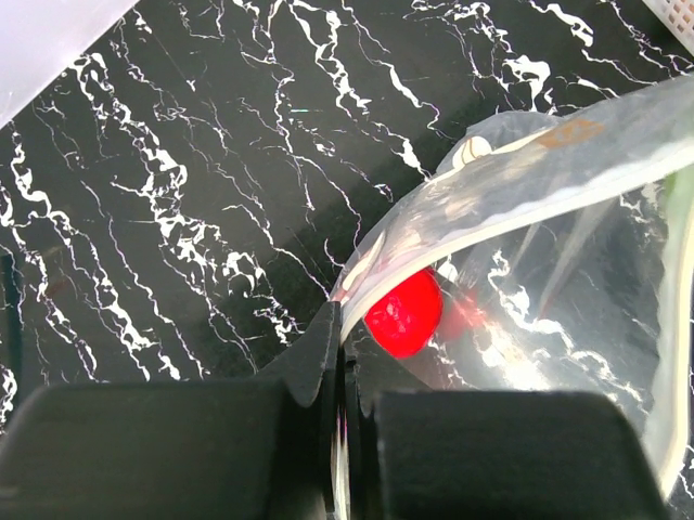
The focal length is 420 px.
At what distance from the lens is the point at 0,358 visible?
1.484 feet

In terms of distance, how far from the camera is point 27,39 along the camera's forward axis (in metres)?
0.44

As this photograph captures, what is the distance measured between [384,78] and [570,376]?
0.997 ft

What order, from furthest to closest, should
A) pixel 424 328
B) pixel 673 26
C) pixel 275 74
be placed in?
pixel 275 74
pixel 673 26
pixel 424 328

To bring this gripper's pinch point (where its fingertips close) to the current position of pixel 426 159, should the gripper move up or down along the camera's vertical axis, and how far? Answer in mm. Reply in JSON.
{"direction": "up", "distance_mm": 112}

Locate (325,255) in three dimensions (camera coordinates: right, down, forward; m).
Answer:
(-0.021, -0.008, 0.385)

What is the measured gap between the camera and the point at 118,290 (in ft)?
1.41

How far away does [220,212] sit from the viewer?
414mm

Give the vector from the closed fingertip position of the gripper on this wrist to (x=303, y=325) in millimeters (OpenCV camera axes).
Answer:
(-39, 36, 233)

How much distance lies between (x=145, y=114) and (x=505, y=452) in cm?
50.7

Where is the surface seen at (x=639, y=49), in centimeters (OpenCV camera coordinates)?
(24.0, -17.8, 34.6)

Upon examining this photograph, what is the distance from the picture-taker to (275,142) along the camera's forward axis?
410 mm

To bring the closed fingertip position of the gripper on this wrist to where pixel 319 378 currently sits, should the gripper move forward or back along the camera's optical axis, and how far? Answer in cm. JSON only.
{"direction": "back", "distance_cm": 6.5}

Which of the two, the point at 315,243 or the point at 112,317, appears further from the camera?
the point at 112,317

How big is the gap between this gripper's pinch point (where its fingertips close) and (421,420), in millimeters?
117

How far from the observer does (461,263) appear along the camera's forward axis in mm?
356

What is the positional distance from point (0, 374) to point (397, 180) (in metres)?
0.47

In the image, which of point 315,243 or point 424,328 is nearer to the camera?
point 424,328

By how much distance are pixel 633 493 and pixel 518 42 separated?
420 millimetres

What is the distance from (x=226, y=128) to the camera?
0.42 m

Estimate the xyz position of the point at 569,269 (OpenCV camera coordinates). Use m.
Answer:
(0.178, 0.004, 0.339)

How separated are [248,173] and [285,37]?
14.4 centimetres

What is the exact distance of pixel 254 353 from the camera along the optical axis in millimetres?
389

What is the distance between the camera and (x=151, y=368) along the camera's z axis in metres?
0.41

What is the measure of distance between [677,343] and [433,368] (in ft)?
0.59

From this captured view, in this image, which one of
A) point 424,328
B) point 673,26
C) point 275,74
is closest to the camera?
point 424,328
